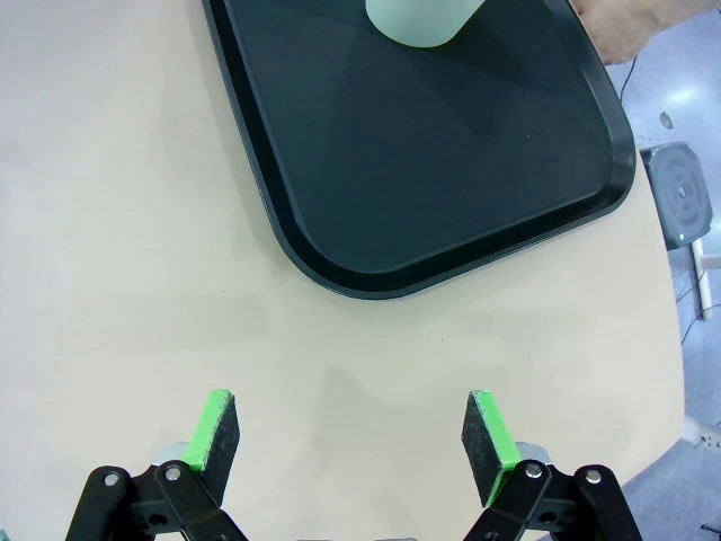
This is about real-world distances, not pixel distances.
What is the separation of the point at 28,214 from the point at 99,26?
146mm

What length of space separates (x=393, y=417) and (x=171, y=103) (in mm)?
245

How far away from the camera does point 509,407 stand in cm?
25.8

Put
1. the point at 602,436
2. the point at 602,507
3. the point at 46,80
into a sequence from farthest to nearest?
the point at 602,436, the point at 46,80, the point at 602,507

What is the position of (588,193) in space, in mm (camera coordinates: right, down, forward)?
(163, -63, 258)

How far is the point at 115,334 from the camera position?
0.730 feet

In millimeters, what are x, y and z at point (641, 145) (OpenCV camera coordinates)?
(1096, -528, 1274)

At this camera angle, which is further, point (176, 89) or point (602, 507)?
point (176, 89)

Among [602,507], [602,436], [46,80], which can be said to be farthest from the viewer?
[602,436]

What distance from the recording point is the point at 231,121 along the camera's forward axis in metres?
0.229

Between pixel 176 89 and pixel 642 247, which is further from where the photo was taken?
pixel 642 247

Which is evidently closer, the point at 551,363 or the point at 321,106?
the point at 321,106

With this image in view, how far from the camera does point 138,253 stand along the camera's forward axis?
22.4cm

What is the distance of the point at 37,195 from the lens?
21.2 centimetres

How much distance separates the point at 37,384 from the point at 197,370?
130 millimetres

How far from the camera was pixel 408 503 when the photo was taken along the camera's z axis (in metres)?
0.250

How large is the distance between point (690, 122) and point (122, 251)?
212.4 centimetres

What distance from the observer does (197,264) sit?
229 mm

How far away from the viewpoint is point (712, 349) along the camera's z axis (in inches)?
52.15

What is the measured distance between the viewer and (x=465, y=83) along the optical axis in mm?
244

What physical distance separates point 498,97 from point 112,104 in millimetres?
260

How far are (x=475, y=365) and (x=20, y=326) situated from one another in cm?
31.5

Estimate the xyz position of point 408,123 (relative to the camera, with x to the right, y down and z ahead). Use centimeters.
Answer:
(2.9, -9.7, 24.0)
